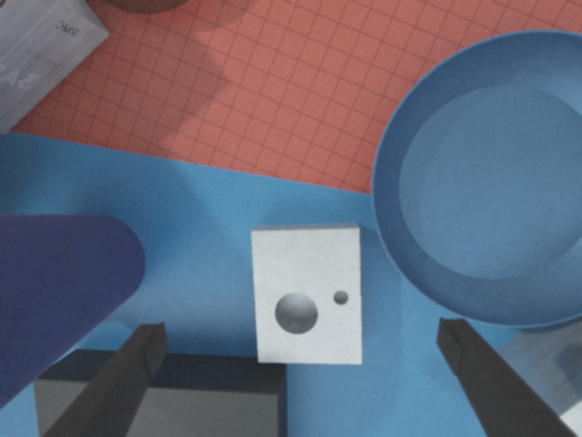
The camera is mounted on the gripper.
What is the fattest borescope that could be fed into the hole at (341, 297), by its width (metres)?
0.008
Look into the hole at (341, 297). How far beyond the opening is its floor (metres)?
0.008
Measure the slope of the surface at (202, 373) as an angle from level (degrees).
90
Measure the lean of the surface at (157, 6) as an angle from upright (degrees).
0
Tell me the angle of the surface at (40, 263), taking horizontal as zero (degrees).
84
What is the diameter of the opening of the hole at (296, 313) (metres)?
0.024
